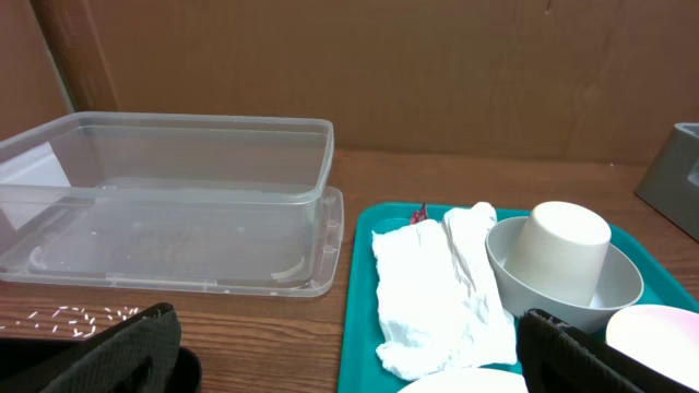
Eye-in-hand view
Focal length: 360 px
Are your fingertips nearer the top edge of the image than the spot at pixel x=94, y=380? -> yes
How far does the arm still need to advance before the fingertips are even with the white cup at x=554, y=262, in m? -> 0.150 m
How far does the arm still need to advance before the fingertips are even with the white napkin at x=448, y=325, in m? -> 0.133 m
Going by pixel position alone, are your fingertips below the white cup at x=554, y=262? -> yes
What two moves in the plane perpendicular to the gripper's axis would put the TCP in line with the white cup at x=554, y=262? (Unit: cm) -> 15.6 cm right / 9.1 cm down
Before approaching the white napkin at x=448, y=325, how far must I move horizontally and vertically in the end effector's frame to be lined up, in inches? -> 3.0 in right / 5.4 in down
